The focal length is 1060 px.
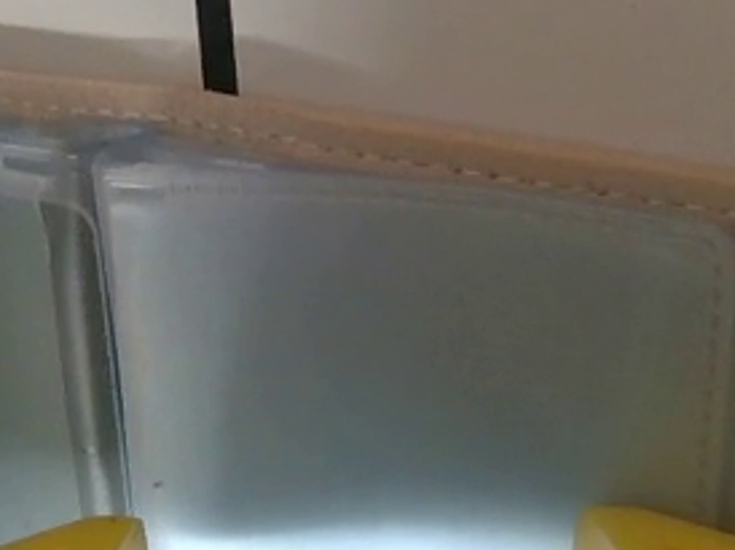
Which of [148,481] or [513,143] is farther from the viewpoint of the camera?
[148,481]

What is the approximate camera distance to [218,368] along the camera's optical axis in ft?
0.338

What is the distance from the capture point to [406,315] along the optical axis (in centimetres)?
9.3

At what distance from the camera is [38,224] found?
10.7 centimetres

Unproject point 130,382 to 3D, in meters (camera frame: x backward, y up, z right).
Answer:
(-0.109, -0.011, -0.024)

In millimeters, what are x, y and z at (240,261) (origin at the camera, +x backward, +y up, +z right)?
(-98, 1, -12)

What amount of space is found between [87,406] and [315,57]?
0.152 feet

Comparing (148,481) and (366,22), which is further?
(148,481)

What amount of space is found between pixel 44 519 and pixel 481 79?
7.4 centimetres

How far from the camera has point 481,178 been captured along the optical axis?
8.9 centimetres

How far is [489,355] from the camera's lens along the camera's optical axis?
0.092m

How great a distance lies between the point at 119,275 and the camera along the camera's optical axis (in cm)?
10.4

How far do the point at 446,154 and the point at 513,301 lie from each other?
1.4 centimetres

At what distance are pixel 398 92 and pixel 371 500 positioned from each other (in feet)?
0.126

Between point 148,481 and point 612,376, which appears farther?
point 148,481

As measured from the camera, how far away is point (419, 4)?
0.288 feet

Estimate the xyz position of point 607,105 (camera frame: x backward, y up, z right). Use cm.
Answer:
(-8.4, 1.3, 1.9)

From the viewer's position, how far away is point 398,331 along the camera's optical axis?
94 millimetres

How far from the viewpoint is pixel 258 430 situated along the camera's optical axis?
0.104 metres

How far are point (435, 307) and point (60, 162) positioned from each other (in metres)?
0.040

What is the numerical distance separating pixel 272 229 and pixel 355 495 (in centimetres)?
2.7
